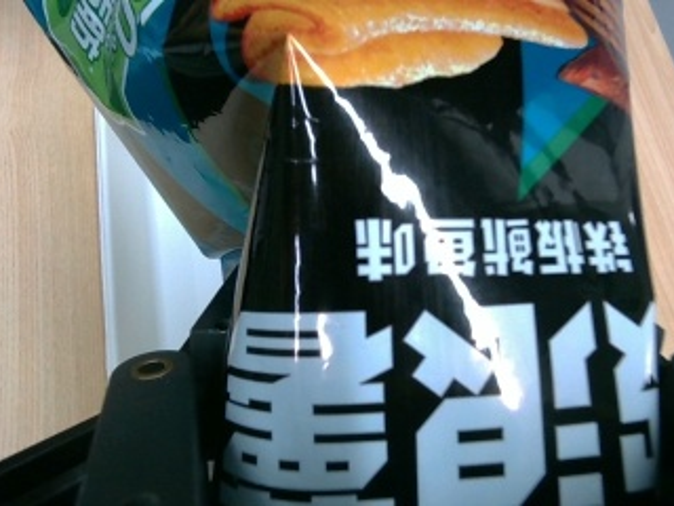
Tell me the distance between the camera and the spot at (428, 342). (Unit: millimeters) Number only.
62
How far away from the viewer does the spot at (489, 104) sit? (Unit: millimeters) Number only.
65
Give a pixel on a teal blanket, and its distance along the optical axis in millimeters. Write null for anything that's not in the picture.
null
